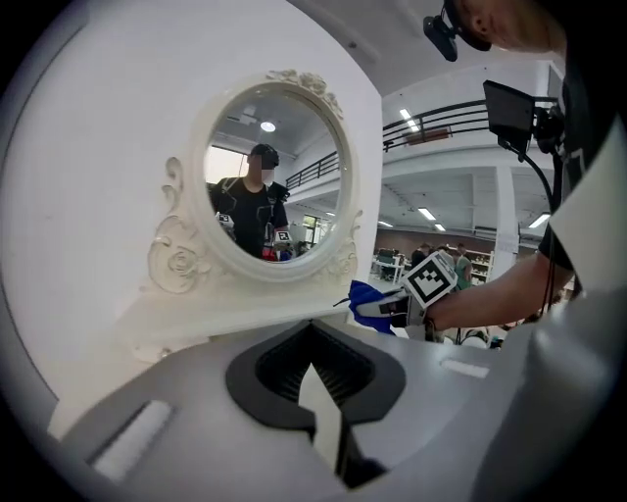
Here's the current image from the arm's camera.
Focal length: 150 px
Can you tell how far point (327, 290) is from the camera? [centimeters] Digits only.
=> 52.9
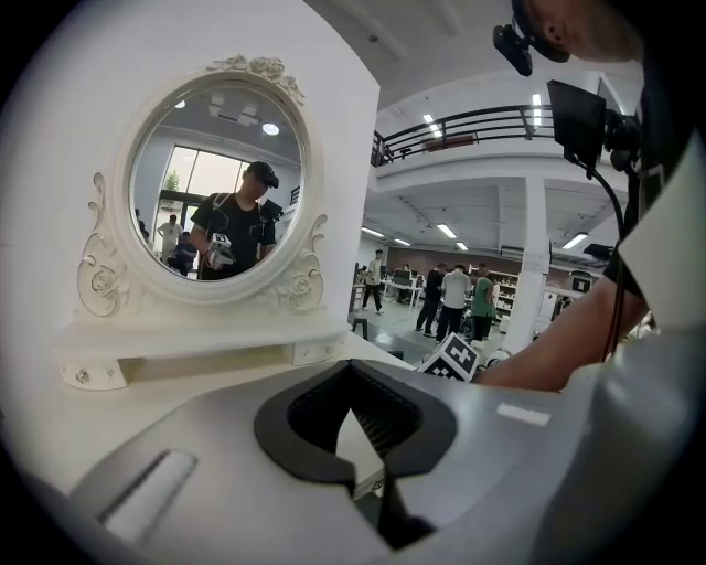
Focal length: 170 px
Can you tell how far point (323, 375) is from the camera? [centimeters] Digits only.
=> 8.4
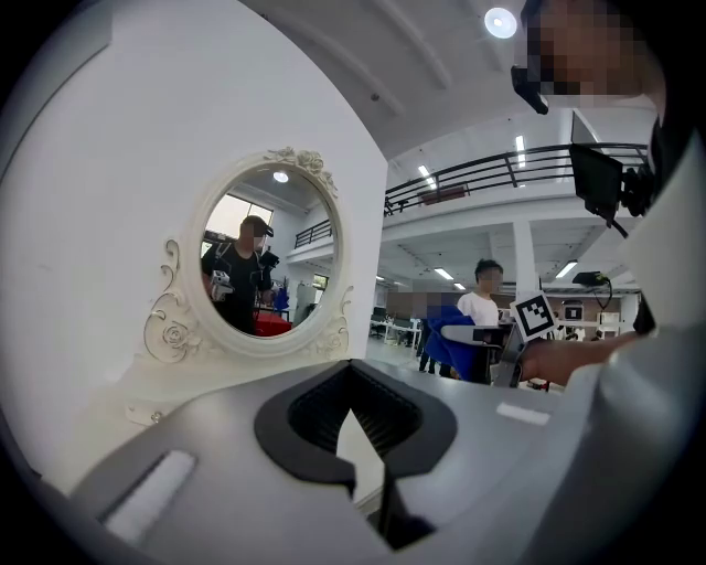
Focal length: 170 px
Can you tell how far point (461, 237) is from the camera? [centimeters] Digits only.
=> 271.0
